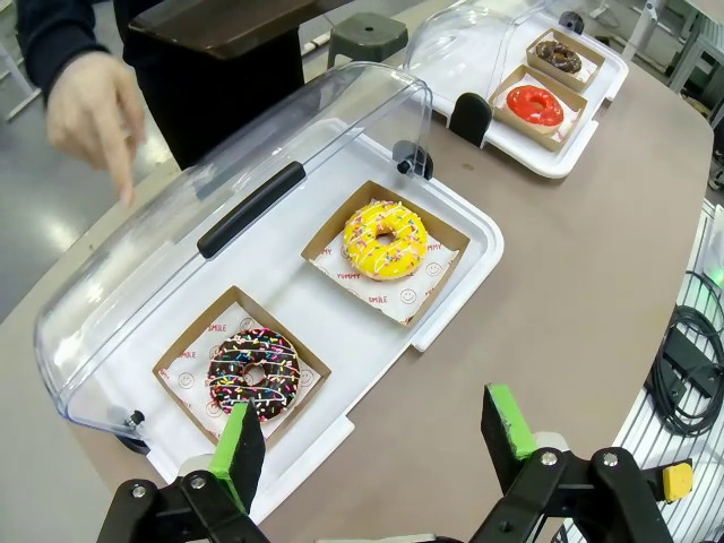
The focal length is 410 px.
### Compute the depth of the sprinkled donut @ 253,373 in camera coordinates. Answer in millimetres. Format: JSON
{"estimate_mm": 400}

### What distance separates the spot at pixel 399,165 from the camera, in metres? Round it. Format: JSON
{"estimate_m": 0.47}

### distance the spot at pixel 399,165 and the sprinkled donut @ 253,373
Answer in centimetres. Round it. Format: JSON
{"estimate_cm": 29}

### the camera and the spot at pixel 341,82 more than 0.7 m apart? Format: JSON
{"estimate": false}

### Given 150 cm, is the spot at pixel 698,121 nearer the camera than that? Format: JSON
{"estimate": true}

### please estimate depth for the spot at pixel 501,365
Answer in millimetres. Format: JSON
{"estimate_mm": 423}

